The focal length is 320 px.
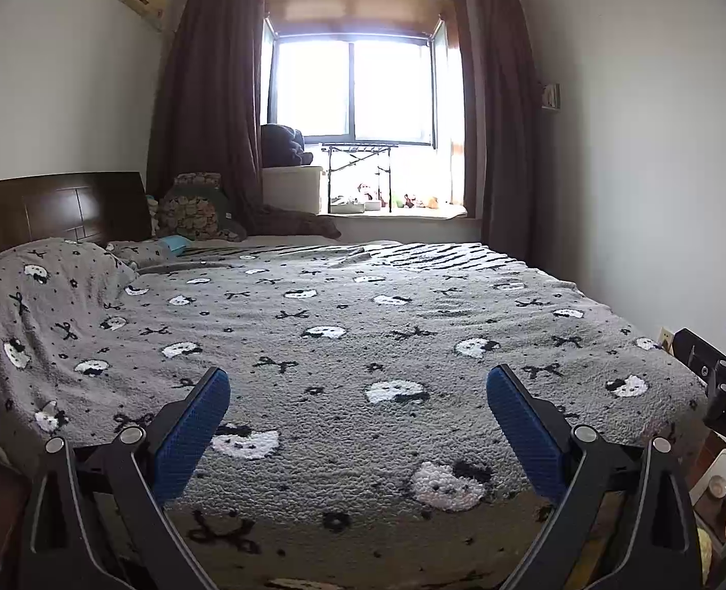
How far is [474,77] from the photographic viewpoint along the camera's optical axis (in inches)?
65.57

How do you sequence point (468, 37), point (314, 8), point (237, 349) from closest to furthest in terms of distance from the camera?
point (237, 349)
point (468, 37)
point (314, 8)

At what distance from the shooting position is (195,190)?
1613mm

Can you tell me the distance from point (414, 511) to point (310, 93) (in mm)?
2803

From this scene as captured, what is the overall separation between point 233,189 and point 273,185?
249 millimetres

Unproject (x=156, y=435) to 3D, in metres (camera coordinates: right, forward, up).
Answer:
(-0.058, 0.068, -0.040)

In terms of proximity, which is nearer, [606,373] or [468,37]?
[606,373]

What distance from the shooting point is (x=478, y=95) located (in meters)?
1.68

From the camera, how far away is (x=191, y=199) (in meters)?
1.59

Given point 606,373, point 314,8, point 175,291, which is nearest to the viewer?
point 606,373

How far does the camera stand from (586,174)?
1415 millimetres

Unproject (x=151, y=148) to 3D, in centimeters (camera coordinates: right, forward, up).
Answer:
(-135.6, 152.8, 91.8)

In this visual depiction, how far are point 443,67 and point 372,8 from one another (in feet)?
2.99

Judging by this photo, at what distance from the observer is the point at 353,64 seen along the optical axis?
7.170 ft

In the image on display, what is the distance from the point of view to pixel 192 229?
1.62m

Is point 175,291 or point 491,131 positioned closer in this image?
point 175,291

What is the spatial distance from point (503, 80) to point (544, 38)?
0.57 metres

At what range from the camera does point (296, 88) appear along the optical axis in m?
2.23

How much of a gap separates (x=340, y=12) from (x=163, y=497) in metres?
3.18

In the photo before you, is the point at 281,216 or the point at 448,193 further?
the point at 448,193

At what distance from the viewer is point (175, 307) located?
2.548ft

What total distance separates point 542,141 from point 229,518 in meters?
2.34

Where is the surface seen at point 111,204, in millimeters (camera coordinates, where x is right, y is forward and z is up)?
(-1305, 1200, 449)
